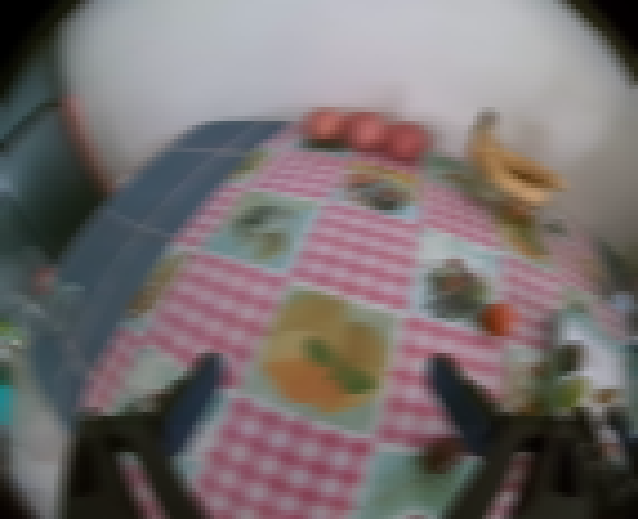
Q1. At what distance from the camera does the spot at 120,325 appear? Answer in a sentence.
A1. From the lens, the spot at 120,325 is about 209 millimetres away.

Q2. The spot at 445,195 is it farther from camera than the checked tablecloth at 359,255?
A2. Yes

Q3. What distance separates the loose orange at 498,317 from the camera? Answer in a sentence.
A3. The loose orange at 498,317 has a depth from the camera of 199 millimetres.

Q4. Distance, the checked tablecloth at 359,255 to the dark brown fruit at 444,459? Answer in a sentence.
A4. From the checked tablecloth at 359,255 to the dark brown fruit at 444,459 it is 217 millimetres.

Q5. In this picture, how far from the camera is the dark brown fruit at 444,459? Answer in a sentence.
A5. The dark brown fruit at 444,459 appears at a camera distance of 133 millimetres.

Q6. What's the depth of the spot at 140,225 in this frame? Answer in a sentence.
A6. From the lens, the spot at 140,225 is about 295 millimetres away.

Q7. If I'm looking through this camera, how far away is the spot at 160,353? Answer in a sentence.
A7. The range from the camera to the spot at 160,353 is 198 millimetres.

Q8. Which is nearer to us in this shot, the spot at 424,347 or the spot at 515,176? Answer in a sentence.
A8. Looking at the spot at 424,347 and the spot at 515,176, the camera sits closer to the spot at 424,347.

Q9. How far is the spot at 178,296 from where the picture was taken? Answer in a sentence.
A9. Looking through the camera, the spot at 178,296 is about 234 millimetres away.

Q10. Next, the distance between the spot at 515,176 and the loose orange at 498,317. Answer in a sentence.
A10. The loose orange at 498,317 lies at a distance from the spot at 515,176 of about 273 millimetres.

